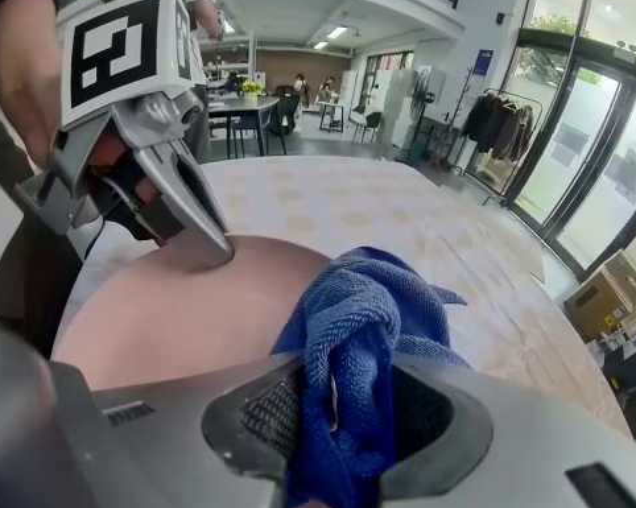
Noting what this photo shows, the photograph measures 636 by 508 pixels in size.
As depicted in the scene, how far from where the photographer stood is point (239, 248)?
0.544ft

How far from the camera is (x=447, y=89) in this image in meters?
2.462

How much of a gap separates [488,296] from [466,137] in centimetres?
336.6

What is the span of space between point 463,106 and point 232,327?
382.7 centimetres

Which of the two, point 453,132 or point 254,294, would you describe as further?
point 453,132

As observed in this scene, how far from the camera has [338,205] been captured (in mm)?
281

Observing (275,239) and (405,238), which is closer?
(275,239)

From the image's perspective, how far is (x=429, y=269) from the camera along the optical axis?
20.7 cm

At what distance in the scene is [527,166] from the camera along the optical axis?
67.82 inches

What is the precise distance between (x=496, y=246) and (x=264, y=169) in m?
0.426

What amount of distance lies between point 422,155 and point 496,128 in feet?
4.739

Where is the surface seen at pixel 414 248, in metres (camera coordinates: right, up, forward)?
(0.121, 0.007, 0.230)

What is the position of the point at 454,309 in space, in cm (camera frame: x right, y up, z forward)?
(13.8, -5.8, 17.0)

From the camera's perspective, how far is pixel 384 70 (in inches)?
152.42

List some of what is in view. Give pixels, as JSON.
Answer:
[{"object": "blue cloth", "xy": [364, 313]}]

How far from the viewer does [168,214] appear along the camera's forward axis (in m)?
0.129

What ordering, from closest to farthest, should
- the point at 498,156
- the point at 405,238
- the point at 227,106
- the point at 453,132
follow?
the point at 405,238
the point at 227,106
the point at 498,156
the point at 453,132

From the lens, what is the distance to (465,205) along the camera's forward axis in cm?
200.8
